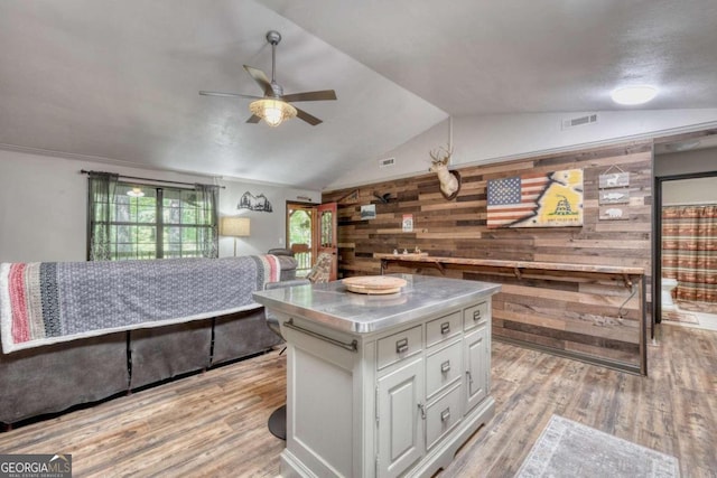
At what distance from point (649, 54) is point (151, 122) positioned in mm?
5092

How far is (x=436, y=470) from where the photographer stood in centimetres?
166

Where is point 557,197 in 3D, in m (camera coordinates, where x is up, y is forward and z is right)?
(0.48, 3.55, 2.29)

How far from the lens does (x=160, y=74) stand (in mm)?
3340

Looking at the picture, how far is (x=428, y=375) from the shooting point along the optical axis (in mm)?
1619

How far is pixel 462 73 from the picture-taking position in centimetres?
302

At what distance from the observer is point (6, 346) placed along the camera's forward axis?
1.88 m

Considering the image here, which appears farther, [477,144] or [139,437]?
[477,144]

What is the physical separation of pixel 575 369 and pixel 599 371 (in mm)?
226

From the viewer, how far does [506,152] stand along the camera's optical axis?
3.99 m

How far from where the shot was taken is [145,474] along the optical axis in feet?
5.46

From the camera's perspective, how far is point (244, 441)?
1.95 meters

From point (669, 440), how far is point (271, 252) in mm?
5090

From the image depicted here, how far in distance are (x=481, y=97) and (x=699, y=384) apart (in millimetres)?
3398

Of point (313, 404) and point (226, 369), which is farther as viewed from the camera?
point (226, 369)

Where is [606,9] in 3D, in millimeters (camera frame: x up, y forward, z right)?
(1235, 1659, 1334)

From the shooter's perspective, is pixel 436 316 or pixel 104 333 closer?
pixel 436 316

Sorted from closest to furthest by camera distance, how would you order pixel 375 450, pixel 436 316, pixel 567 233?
pixel 375 450, pixel 436 316, pixel 567 233

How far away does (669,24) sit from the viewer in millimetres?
1659

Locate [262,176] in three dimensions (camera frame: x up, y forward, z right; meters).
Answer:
(1.28, 6.32, -1.96)

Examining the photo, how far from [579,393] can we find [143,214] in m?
6.30

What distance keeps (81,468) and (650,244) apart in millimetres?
4702

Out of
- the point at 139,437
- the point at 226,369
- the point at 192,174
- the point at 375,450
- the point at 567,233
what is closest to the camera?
the point at 375,450
